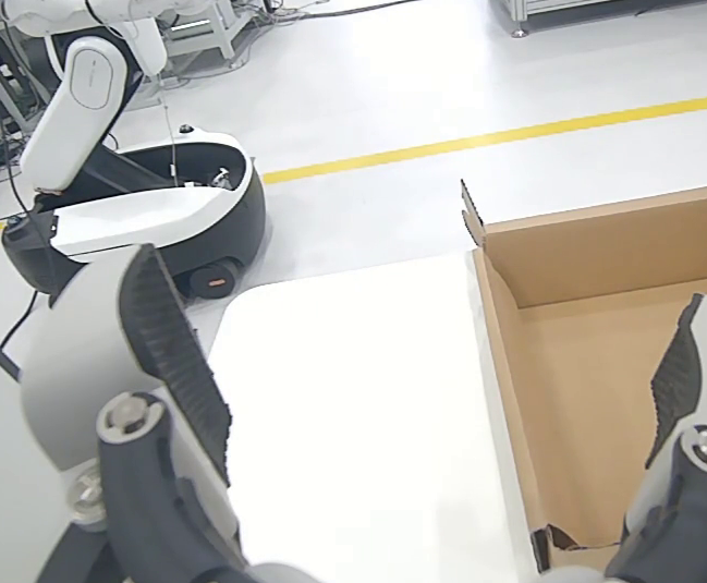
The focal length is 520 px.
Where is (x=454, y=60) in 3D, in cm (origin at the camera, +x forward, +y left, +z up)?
(267.8, -53.6, 123.2)

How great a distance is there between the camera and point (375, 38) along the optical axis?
3204 mm

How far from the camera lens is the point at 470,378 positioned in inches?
15.16

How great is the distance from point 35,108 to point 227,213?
2.55 metres

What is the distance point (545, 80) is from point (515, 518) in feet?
7.88

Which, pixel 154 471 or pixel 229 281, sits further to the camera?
pixel 229 281

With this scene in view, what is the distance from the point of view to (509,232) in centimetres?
38.9

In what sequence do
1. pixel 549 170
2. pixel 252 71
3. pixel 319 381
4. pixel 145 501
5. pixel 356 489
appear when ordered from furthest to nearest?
1. pixel 252 71
2. pixel 549 170
3. pixel 319 381
4. pixel 356 489
5. pixel 145 501

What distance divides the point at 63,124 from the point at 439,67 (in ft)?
6.14

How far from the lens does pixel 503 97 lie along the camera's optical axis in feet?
7.39

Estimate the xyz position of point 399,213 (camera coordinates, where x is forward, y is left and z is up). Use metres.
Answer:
(1.817, -0.162, 0.275)

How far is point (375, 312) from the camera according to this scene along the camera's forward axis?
0.45 meters

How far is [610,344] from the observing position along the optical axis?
0.35 metres

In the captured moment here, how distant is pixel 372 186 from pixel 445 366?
1.65 m

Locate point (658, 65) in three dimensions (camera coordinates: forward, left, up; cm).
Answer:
(214.4, -137.4, 102.2)

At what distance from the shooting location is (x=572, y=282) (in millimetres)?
391

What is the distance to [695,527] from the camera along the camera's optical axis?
0.07 meters

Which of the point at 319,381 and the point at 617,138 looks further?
the point at 617,138

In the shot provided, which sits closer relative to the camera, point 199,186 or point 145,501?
point 145,501

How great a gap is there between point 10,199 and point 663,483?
3223mm

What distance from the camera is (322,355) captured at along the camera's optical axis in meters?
0.43

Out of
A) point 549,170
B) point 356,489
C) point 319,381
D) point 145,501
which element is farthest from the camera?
point 549,170

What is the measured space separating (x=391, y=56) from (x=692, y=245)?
2.88 metres
